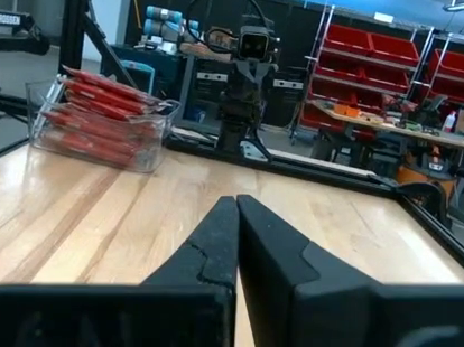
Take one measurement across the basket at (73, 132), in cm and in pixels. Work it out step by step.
Actual size ≈ 24.3 cm
Edge pixels: (29, 115), (164, 138)
Apparent size = √((164 − 29)² + (138 − 115)²) = 137 px
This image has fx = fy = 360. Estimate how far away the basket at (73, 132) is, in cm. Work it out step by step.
Distance = focal length × actual size / apparent size = 360 × 24.3 / 137 = 63.9 cm
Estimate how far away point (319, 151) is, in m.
2.929
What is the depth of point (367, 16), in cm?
390.8
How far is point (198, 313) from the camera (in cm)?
3.5
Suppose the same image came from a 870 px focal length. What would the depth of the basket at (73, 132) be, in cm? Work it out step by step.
Distance = focal length × actual size / apparent size = 870 × 24.3 / 137 = 154.3 cm
